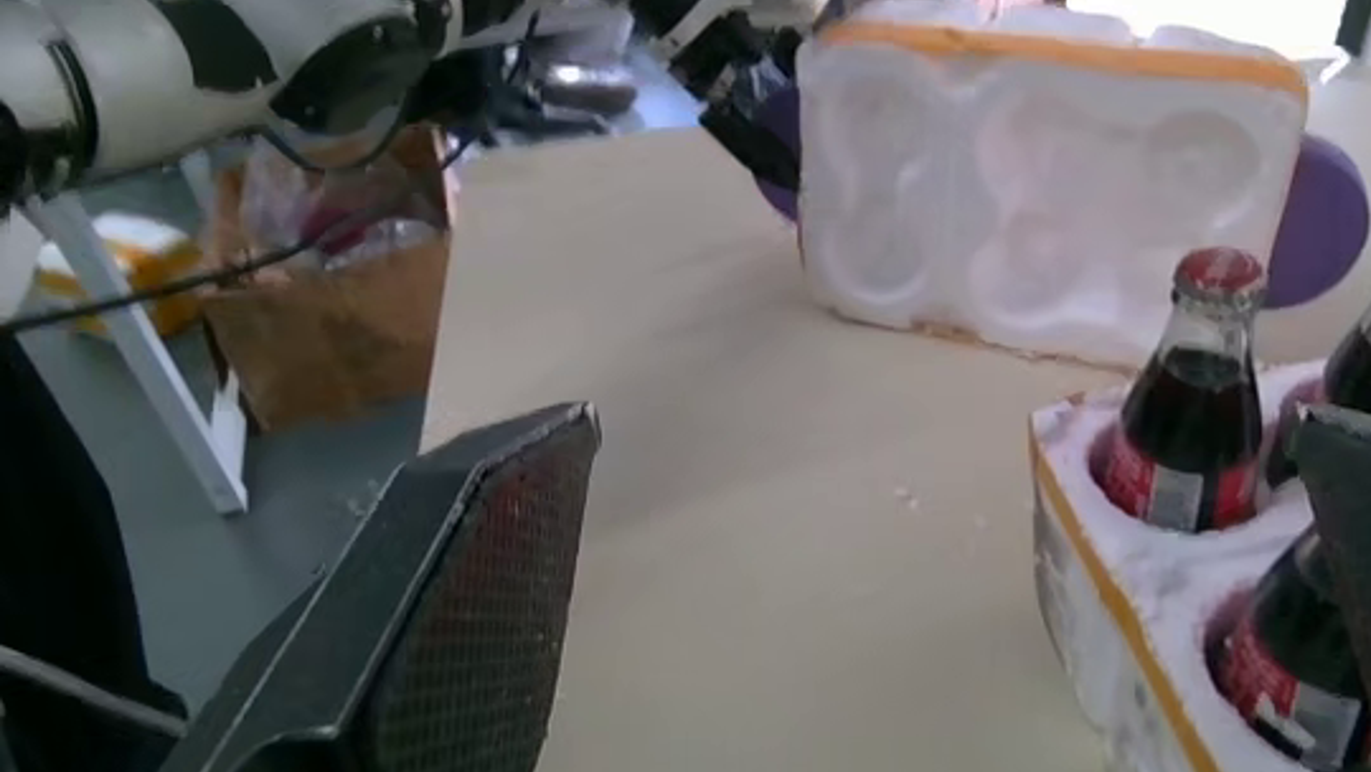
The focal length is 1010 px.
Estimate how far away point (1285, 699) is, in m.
0.28
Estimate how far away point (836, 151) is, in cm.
52.9
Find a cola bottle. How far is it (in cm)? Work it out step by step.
Pixel: (1176, 460)
Opposite edges: (1168, 527), (1196, 249)
Span in the image = √((1196 - 1168)² + (527 - 249)²) = 279 px
Real span ≈ 9.7 cm
Depth = focal length · real span / span in the image = 1010 · 9.7 / 279 = 35.1 cm
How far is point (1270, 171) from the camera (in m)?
0.49
